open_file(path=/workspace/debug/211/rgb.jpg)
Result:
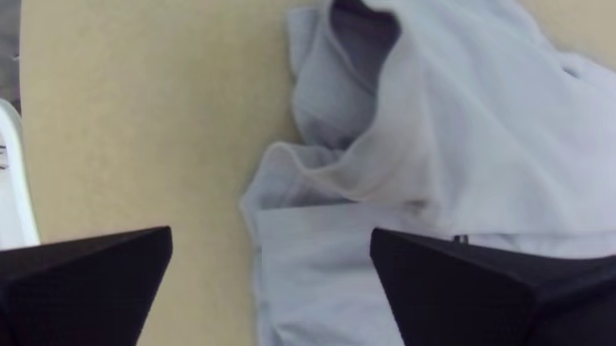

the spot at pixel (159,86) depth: 18.9 centimeters
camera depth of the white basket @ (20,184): 19.1 centimeters
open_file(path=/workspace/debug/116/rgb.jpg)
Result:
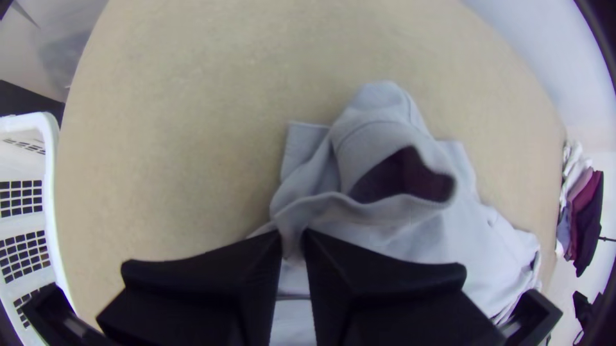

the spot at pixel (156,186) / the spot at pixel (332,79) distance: 13.6 centimeters
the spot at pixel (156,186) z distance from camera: 12.3 centimeters
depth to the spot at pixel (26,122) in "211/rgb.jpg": 18.7 centimeters
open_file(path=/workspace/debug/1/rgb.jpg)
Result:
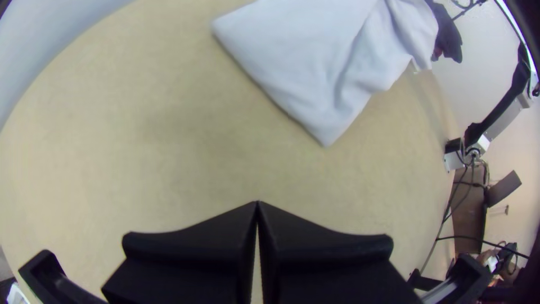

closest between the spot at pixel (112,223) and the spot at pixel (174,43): the spot at pixel (112,223)
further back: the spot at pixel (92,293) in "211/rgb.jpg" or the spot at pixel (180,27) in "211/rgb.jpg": the spot at pixel (180,27) in "211/rgb.jpg"
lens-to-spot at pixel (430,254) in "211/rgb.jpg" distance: 8.0 centimeters
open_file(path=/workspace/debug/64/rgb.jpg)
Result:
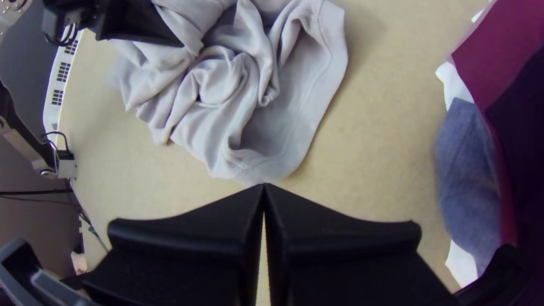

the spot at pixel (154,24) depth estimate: 15.0 centimeters
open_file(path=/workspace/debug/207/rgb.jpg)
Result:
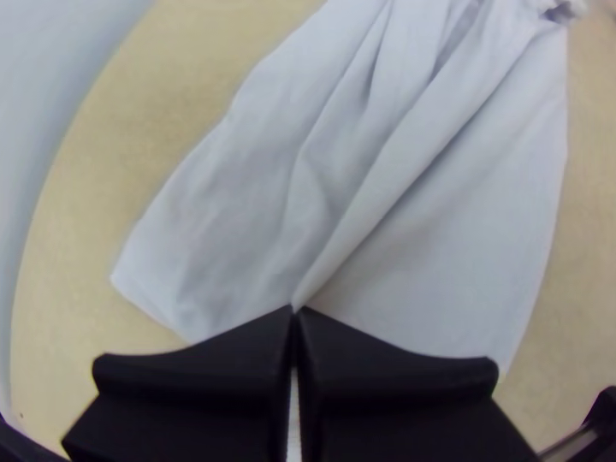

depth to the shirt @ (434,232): 15.1 centimeters
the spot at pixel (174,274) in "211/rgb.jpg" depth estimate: 20.1 centimeters
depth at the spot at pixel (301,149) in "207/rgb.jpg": 16.3 centimeters
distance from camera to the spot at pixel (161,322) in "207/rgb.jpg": 16.5 centimeters
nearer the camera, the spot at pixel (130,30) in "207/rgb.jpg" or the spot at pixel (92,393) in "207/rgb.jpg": the spot at pixel (92,393) in "207/rgb.jpg"
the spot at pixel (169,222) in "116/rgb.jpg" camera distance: 12.5 centimeters
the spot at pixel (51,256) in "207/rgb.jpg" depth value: 18.6 centimeters
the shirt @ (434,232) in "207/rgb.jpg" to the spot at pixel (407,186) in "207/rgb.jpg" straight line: 2.9 centimeters
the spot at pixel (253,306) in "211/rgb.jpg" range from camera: 20.5 centimeters
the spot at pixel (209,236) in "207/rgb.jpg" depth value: 16.0 centimeters
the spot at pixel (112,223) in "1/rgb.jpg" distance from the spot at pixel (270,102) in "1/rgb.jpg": 22.4 centimeters
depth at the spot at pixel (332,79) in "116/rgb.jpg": 13.8 centimeters
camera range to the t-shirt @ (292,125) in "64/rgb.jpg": 19.9 centimeters
